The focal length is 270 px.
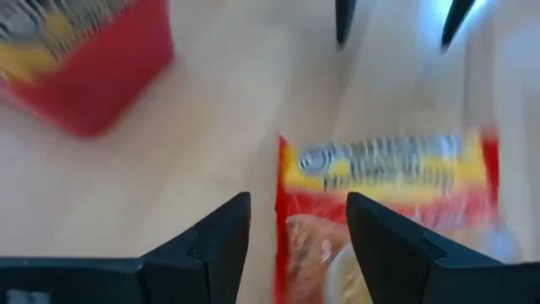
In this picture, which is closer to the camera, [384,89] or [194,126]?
[194,126]

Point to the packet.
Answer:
(388, 176)

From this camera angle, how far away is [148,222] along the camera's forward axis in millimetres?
168

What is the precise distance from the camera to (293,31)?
25.0 centimetres

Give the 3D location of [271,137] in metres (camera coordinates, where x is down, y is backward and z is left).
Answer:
(-0.013, -0.198, 0.001)

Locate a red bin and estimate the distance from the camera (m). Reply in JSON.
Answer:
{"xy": [102, 93], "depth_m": 0.186}

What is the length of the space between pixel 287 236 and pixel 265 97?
0.352 feet

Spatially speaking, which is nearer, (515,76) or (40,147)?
(40,147)

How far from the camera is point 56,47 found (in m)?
0.144

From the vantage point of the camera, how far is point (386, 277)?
76 millimetres

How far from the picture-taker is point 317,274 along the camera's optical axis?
0.509 feet

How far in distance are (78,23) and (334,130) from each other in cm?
17.0

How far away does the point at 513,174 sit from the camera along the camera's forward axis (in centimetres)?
19.1

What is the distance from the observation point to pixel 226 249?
0.071 meters

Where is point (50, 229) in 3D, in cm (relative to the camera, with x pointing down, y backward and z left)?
(4.5, -16.4, 13.5)

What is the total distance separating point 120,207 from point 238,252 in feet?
0.401

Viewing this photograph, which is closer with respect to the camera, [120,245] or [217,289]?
[217,289]

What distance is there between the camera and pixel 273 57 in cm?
23.5

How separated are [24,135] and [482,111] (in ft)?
1.132
